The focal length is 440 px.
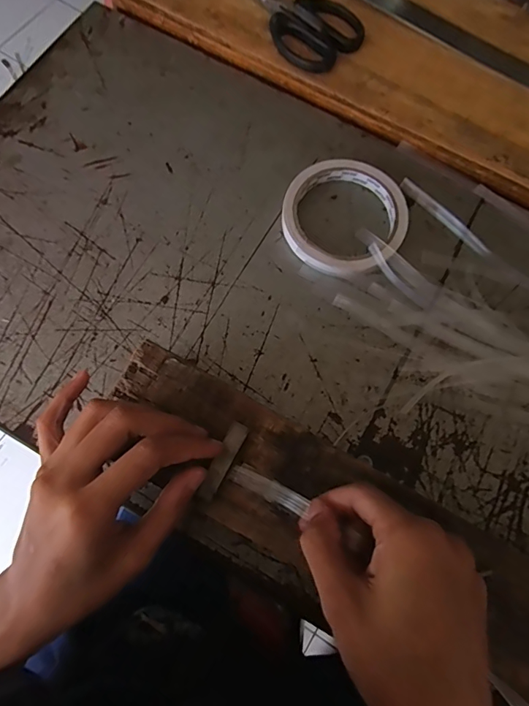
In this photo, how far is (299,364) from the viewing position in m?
0.318

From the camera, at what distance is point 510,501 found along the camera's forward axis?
0.296 metres

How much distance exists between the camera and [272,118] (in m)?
0.379

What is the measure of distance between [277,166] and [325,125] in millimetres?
61

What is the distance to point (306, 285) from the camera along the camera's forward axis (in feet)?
1.102

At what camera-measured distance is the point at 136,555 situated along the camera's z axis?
0.714 ft

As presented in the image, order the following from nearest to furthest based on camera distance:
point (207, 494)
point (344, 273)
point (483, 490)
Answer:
point (207, 494) → point (483, 490) → point (344, 273)

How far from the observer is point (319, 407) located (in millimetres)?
309

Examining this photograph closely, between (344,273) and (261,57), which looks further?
(261,57)

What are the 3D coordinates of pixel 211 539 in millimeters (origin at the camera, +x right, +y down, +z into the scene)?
(-34, 119, 286)

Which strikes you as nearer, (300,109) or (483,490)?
(483,490)

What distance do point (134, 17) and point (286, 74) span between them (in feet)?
0.504

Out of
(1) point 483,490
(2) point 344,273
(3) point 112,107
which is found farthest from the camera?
(3) point 112,107

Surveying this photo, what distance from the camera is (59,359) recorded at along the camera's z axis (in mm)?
314

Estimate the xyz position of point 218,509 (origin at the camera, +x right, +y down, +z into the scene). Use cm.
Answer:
(-2.5, 8.5, 24.3)

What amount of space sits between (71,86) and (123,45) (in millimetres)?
62

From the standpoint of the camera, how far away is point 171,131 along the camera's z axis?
37.0 cm

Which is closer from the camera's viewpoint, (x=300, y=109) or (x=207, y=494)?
(x=207, y=494)

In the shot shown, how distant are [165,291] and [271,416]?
135 millimetres

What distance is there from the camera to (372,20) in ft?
1.309

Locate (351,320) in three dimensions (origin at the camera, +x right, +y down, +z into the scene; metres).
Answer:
(0.065, -0.024, 0.329)

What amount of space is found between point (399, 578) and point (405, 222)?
0.841 ft

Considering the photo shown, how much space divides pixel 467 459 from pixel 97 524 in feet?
0.780
